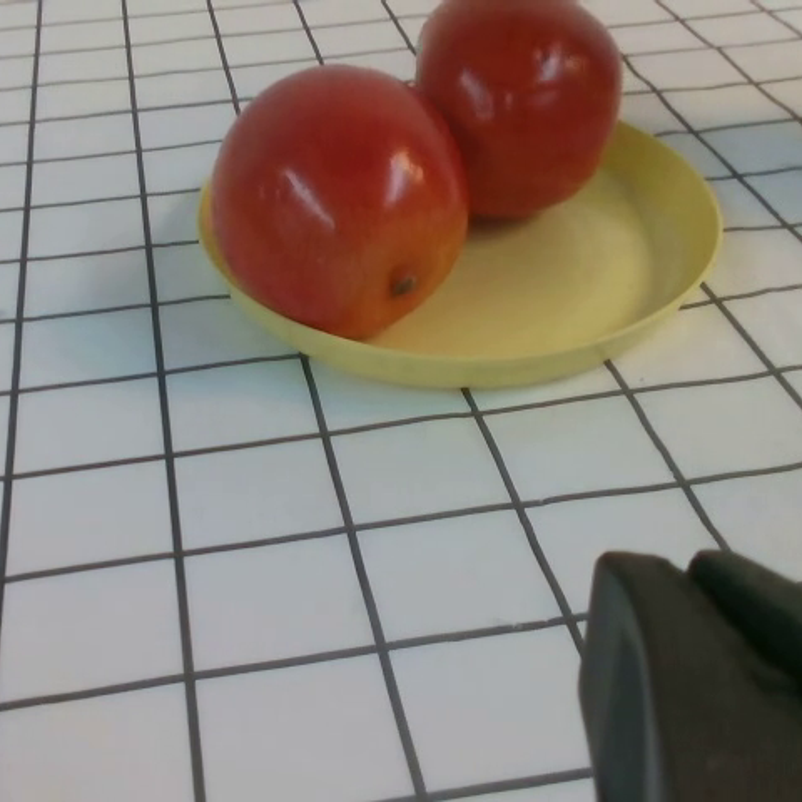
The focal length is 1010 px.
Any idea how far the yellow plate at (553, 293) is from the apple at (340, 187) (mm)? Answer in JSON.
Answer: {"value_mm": 100}
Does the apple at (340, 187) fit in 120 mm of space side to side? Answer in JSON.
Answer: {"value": true}
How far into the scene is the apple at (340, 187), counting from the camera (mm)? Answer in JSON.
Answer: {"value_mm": 278}
